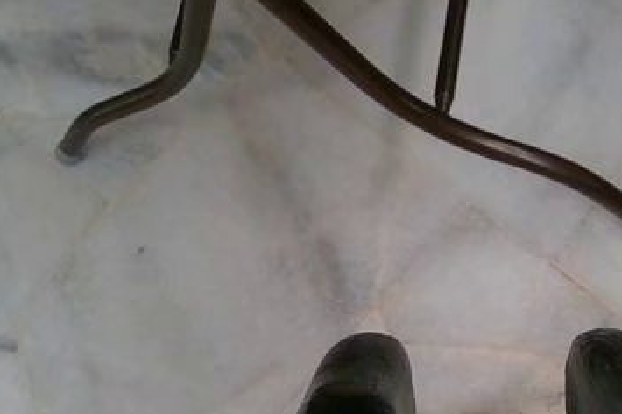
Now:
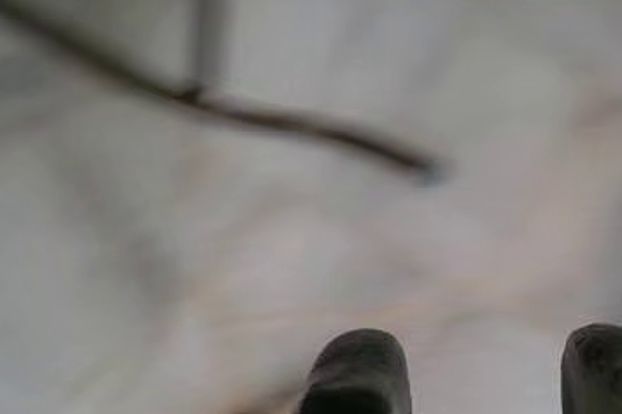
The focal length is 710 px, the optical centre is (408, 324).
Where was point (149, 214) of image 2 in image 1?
[337, 217]
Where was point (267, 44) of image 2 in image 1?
[482, 60]
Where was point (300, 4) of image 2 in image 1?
[522, 23]
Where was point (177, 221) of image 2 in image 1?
[366, 230]
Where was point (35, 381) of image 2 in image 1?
[198, 371]
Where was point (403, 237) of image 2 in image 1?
[605, 285]
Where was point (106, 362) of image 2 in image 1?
[273, 363]
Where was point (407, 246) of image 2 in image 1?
[607, 295]
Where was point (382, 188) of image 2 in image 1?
[588, 229]
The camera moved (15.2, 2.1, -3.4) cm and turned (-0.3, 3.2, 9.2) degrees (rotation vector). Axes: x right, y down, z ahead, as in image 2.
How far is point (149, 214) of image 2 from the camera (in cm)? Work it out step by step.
In image 1: (337, 217)
Lens distortion: small
Corrected for the turn = (337, 217) rotated by (0.3, -3.2, -9.2) degrees = (280, 228)
Parallax in x = 280 - 149 = 131 px
Pixels from centre = 280 - 408 = -128 px
Depth = (focal length * move right - pixels from centre * move ahead) / parallax = (710 * 15.2 - (-128) * (-3.4)) / 131 = (10792 - 435.2) / 131 = 10356.8 / 131 = 79.1 cm
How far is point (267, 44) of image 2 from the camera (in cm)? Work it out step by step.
In image 1: (482, 60)
Lens distortion: small
Corrected for the turn = (482, 60) rotated by (0.3, -3.2, -9.2) degrees = (399, 51)
Parallax in x = 399 - 267 = 132 px
Pixels from centre = 399 - 408 = -9 px
Depth = (focal length * move right - pixels from centre * move ahead) / parallax = (710 * 15.2 - (-9) * (-3.4)) / 132 = (10792 - 30.6) / 132 = 10761.4 / 132 = 81.5 cm
